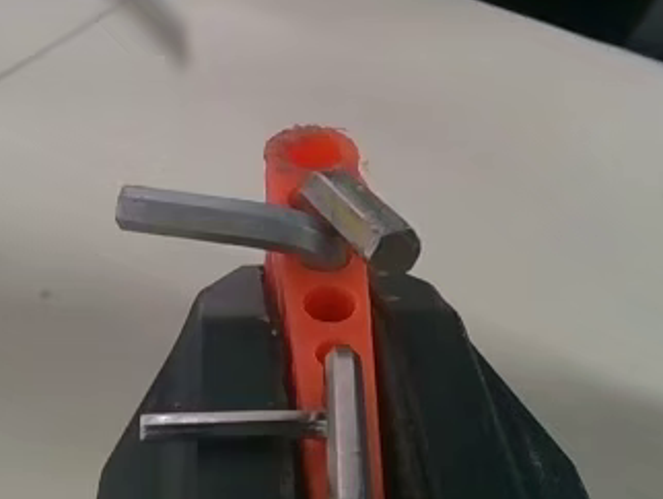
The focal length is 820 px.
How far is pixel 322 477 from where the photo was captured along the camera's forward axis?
6.7cm

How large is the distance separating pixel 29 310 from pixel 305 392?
0.184 meters

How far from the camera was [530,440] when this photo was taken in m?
0.068

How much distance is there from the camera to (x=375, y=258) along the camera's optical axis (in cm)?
7.5

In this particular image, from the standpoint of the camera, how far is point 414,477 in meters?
0.064

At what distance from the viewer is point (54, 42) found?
38.7 cm

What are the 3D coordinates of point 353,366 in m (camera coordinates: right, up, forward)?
(0.002, -0.010, 0.071)

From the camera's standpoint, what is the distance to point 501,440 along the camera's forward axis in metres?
0.067

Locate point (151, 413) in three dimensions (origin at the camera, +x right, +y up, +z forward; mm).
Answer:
(-15, -14, 67)

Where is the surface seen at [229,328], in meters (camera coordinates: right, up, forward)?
(-0.010, -0.007, 0.076)

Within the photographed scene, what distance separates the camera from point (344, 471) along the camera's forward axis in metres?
0.064

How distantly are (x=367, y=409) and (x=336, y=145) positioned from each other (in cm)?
3.2

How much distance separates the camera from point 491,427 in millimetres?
67

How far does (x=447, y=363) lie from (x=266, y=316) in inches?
0.70

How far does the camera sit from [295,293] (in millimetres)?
78
